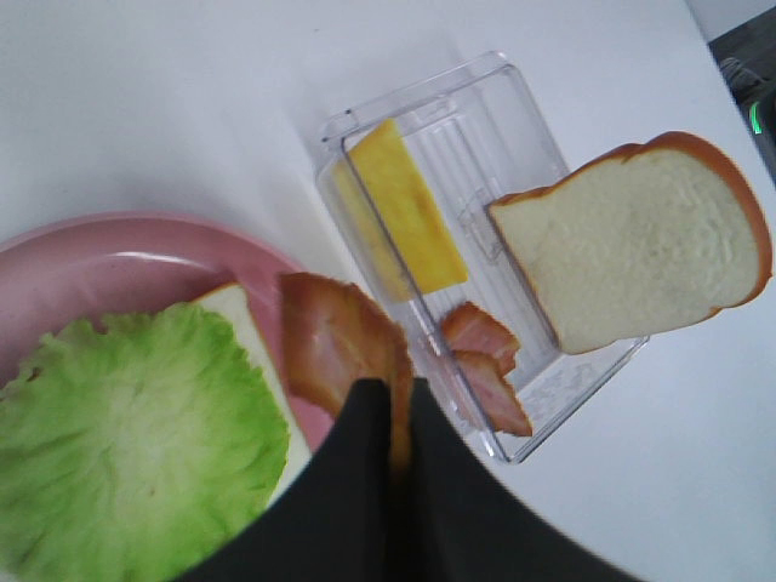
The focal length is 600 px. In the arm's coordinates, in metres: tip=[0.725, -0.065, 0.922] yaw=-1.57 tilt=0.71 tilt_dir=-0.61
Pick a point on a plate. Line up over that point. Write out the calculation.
Plate: at (92, 266)
Where the gripper would land: (213, 401)
Gap right in the picture: about -0.052 m
Gap up in the picture: about 0.058 m
Picture right, in the arm's axes = (cos(yaw), sin(yaw)) = (cos(-1.57), sin(-1.57)) = (0.001, -1.000)
Picture up, in the arm's axes = (-sin(yaw), cos(yaw)) = (1.000, 0.001)
Move = gap right * picture right + gap up * picture up = -0.052 * (0.001, -1.000) + 0.058 * (1.000, 0.001) = (0.058, 0.052) m
Goal = tip + move = (0.725, -0.065) + (0.058, 0.052) = (0.783, -0.013) m
Length of the move = sqrt(0.058^2 + 0.052^2) = 0.078 m
Lined up before moving (within 0.02 m)? 0.078 >= 0.02, so no
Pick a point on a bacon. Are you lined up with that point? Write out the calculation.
Bacon: at (469, 330)
Where the gripper would land: (213, 401)
Gap right in the picture: about 0.151 m
Gap up in the picture: about 0.040 m
Picture right, in the arm's axes = (cos(yaw), sin(yaw)) = (cos(-1.57), sin(-1.57)) = (0.001, -1.000)
Picture up, in the arm's axes = (-sin(yaw), cos(yaw)) = (1.000, 0.001)
Move = gap right * picture right + gap up * picture up = 0.151 * (0.001, -1.000) + 0.040 * (1.000, 0.001) = (0.040, -0.151) m
Goal = tip + move = (0.725, -0.065) + (0.040, -0.151) = (0.765, -0.216) m
Length of the move = sqrt(0.040^2 + (-0.151)^2) = 0.156 m
Lined up (within 0.02 m)? 0.156 >= 0.02, so no
